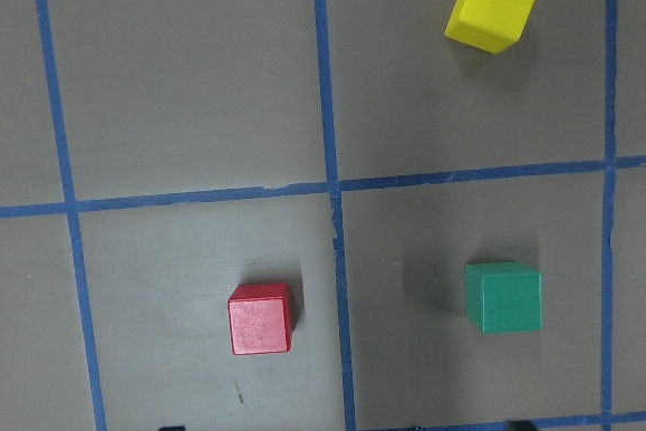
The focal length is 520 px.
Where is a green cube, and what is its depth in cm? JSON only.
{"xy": [504, 302], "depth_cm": 42.2}
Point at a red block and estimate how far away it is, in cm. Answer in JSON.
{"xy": [259, 307], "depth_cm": 43.3}
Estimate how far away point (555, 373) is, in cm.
49.3
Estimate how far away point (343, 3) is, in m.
0.432
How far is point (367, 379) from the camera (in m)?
0.500
